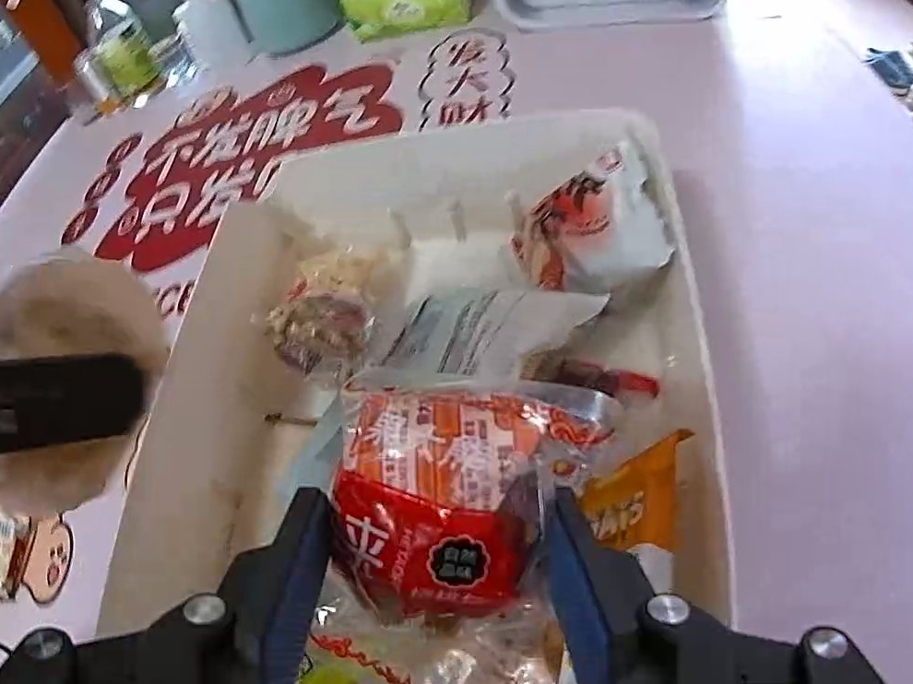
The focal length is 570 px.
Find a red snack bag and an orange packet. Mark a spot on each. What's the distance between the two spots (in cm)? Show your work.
Red snack bag: at (432, 504), depth ~ 10.0 cm
Orange packet: at (634, 500), depth ~ 18.2 cm
Gap across the image ~ 7.4 cm
Depth gap = 18.2 - 10.0 = 8.2 cm
Distance = sqrt(gap across the image**2 + depth gap**2) = sqrt(7.4**2 + 8.2**2) = 11.0 cm
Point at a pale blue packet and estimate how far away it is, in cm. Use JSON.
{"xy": [478, 324], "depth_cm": 24.8}
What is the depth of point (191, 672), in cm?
6.1
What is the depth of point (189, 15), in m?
0.57
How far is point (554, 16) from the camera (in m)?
0.48
